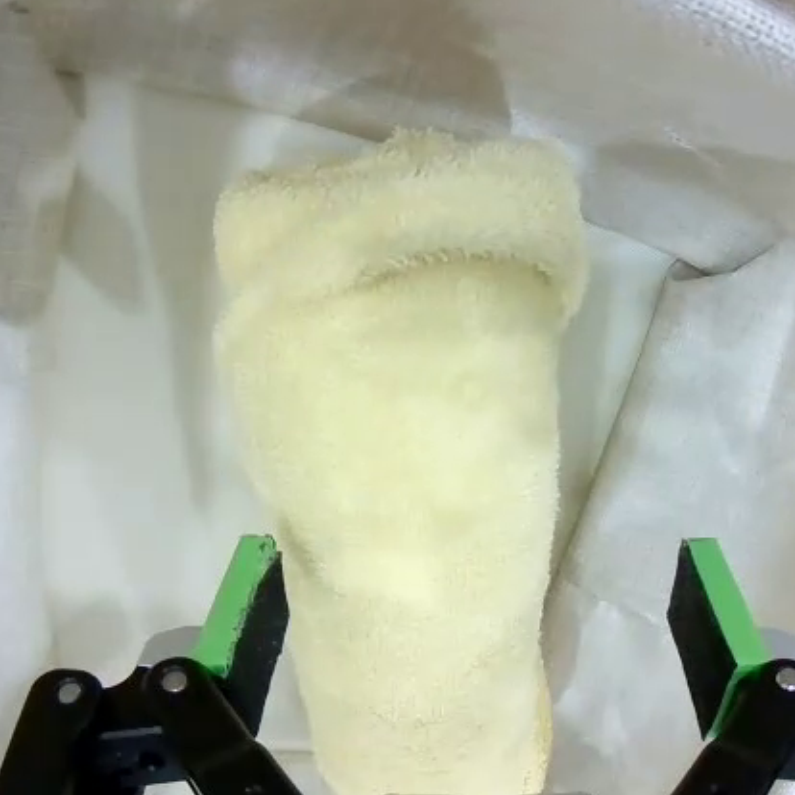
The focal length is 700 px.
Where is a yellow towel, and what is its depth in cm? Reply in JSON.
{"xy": [404, 281], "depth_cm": 11.9}
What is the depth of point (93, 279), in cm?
16.3
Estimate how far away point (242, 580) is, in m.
0.120
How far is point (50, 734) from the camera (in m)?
0.073
